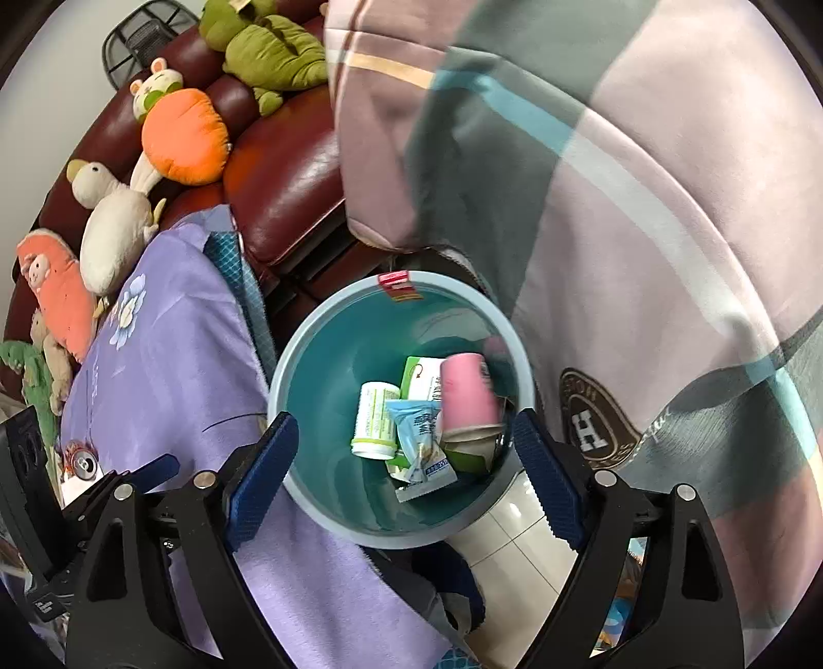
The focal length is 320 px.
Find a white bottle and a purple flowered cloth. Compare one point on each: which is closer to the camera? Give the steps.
White bottle: at (376, 420), depth ≈ 36.1 cm
Purple flowered cloth: at (170, 361), depth ≈ 27.3 cm
Comparison: 27.3 < 36.1
Closer to the camera: purple flowered cloth
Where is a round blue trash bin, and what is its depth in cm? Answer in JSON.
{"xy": [288, 371], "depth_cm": 29.3}
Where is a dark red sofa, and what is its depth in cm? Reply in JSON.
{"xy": [288, 175], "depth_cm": 47.8}
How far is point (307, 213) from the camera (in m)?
0.489
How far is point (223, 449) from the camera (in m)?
0.219
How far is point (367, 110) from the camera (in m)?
0.260
